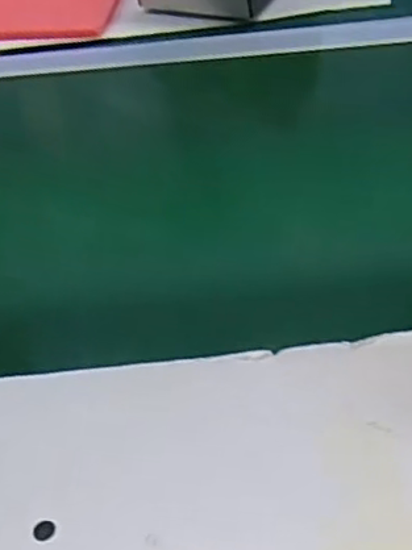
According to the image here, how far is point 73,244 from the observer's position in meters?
1.446

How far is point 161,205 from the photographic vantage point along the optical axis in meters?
1.446

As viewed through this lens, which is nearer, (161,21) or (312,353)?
(312,353)

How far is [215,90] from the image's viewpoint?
133.2 cm

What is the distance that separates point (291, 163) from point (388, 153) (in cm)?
18.0

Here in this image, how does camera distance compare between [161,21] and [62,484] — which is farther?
[161,21]

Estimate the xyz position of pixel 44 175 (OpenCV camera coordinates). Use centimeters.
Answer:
(-27.5, -16.8, 135.9)

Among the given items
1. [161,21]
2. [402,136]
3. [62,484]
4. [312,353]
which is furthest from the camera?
[402,136]

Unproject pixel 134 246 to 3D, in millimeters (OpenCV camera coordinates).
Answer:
(-133, -52, 1468)

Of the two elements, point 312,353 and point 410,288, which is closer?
point 312,353

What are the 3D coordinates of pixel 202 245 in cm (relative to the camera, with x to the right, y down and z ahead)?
(-0.5, -5.6, 148.3)

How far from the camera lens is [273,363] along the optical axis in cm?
41.3

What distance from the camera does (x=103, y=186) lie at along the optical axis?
1.397 m

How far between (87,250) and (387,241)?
0.569 meters

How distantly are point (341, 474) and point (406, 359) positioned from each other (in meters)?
0.081

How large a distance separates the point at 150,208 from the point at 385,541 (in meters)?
1.158

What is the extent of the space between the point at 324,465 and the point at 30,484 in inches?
5.80

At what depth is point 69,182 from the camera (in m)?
1.377

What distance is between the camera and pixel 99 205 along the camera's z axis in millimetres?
1422

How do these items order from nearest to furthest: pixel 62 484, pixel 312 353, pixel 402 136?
pixel 62 484 → pixel 312 353 → pixel 402 136

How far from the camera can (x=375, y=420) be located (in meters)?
0.376

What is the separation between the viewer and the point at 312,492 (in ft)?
1.156

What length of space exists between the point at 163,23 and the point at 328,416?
52.9 centimetres
